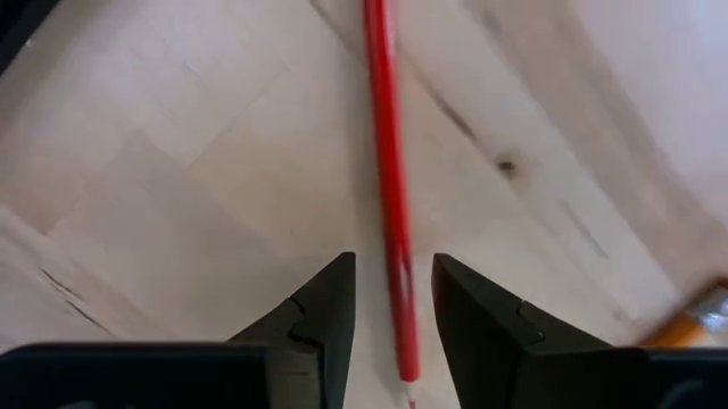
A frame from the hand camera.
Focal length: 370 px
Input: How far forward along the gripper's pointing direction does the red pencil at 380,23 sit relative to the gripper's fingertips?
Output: about 11 mm
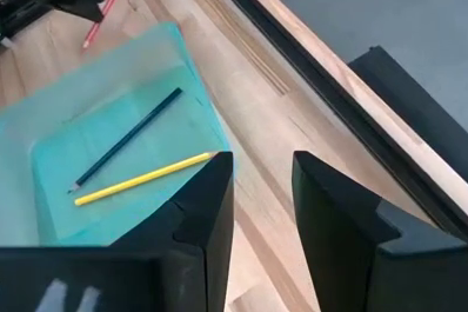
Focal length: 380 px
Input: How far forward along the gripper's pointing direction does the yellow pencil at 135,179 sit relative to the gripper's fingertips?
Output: about 269 mm
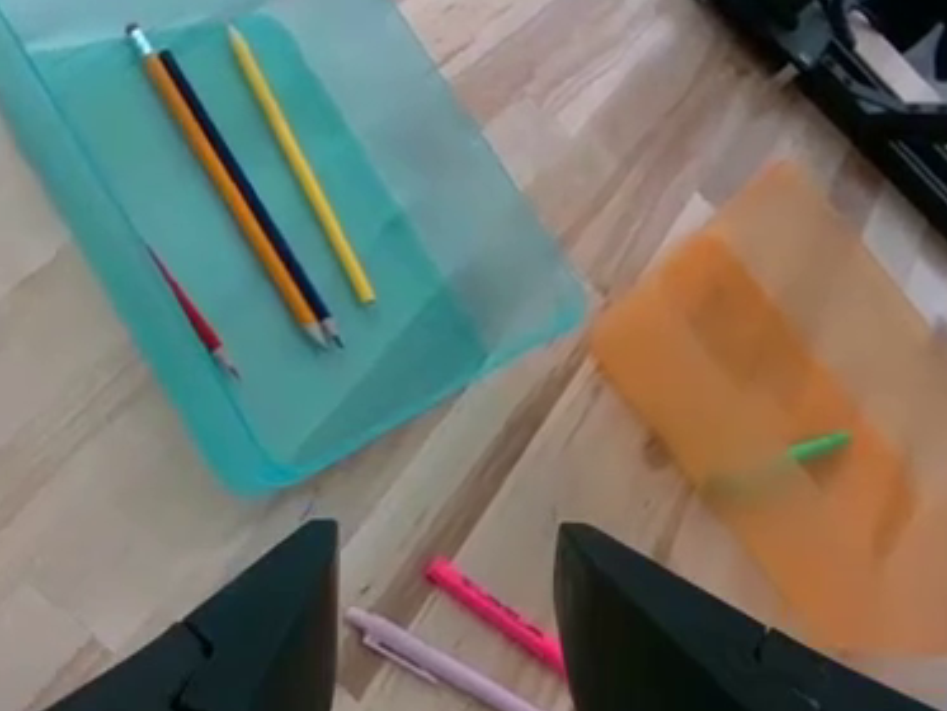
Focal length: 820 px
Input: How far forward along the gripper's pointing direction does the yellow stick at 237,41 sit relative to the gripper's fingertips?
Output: about 381 mm
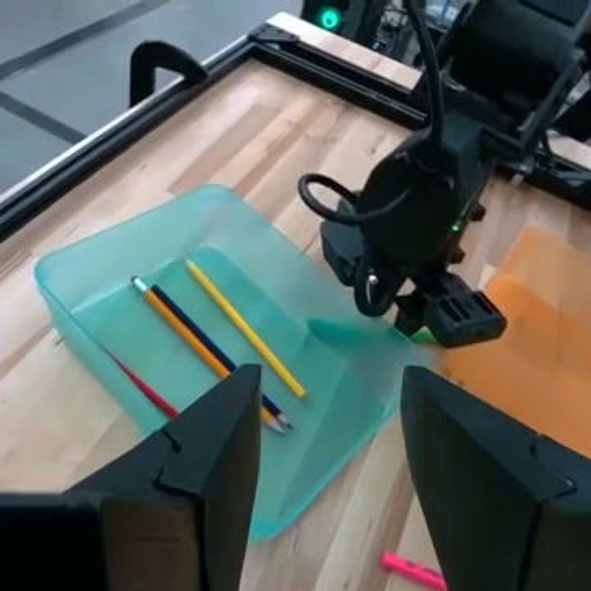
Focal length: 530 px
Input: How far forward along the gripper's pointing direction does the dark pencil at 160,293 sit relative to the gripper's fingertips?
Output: about 342 mm
